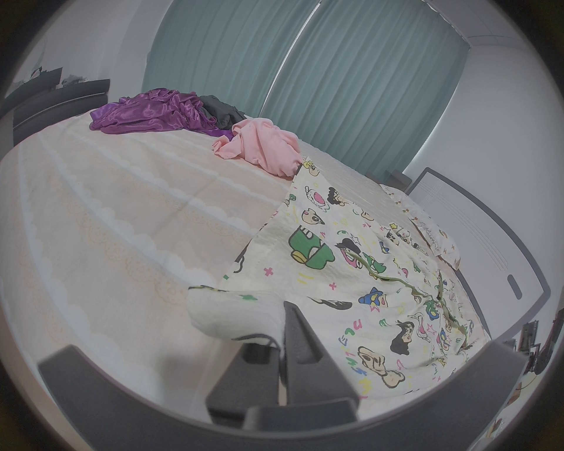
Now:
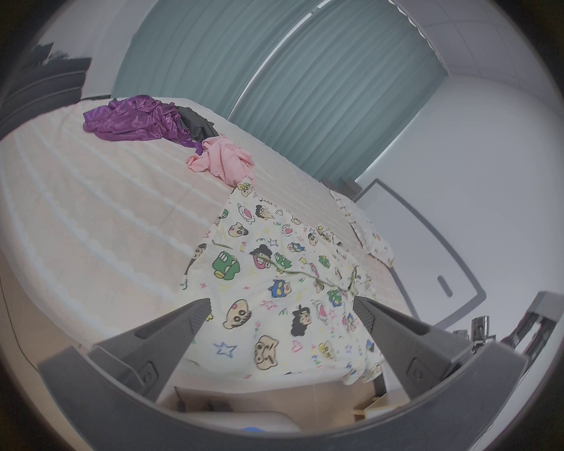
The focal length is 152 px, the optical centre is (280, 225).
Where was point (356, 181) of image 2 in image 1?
[404, 172]
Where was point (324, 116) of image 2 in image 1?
[360, 104]
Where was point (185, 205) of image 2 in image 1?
[207, 199]
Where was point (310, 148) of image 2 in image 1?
[349, 140]
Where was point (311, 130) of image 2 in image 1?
[349, 121]
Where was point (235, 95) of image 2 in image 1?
[262, 95]
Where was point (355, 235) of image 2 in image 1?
[419, 233]
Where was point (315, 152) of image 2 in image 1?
[356, 144]
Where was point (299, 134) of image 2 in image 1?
[336, 127]
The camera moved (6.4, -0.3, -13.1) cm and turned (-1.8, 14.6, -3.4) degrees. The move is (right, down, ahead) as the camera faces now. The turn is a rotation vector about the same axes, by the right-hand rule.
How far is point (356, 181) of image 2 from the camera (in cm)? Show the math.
In image 1: (404, 172)
Lens distortion: too large to triangulate
Depth ≈ 178.2 cm
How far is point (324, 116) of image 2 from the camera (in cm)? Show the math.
In image 1: (360, 104)
Lens distortion: too large to triangulate
Depth ≈ 134.8 cm
